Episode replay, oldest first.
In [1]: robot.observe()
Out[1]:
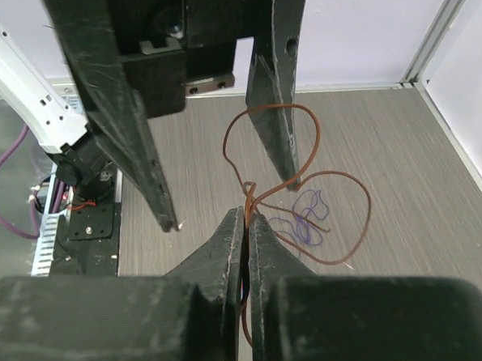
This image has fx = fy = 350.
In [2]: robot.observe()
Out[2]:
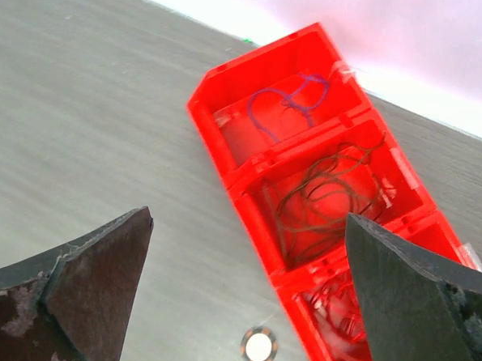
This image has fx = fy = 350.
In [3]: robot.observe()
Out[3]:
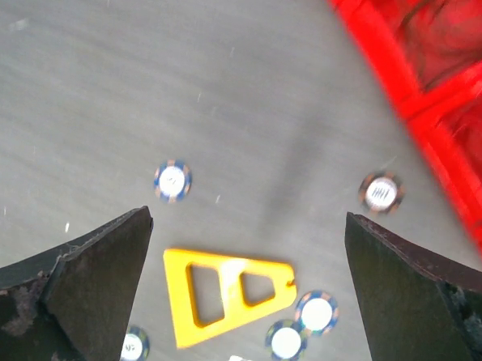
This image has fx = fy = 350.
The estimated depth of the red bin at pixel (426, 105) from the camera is 28.0 centimetres.
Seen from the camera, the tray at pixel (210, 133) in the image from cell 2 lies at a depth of 41.2 centimetres.
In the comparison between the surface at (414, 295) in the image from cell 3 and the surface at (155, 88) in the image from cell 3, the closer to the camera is the surface at (414, 295) in the image from cell 3.
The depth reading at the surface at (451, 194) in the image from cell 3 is 29.3 centimetres.
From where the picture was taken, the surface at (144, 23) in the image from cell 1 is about 18.0 centimetres away.
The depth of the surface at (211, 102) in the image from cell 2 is 43.3 centimetres.
